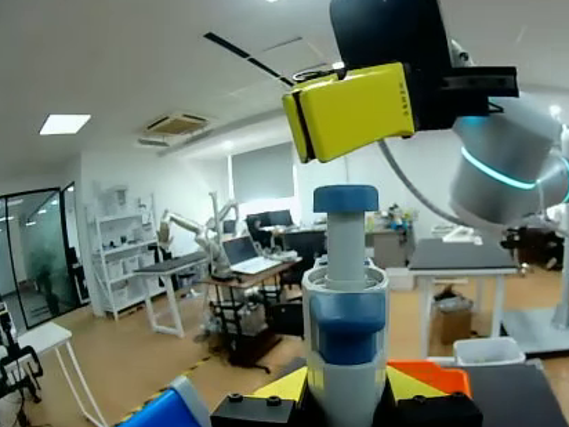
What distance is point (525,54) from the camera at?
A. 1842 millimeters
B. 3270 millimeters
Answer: A
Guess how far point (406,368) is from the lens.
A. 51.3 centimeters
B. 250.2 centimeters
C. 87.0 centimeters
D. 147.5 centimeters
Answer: A
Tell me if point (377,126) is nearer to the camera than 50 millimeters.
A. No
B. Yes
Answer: A
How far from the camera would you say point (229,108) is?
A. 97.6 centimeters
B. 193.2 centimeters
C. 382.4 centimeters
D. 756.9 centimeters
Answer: C
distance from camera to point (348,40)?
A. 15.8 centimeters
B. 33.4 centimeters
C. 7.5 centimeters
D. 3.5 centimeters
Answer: A
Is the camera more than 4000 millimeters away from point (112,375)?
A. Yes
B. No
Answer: B
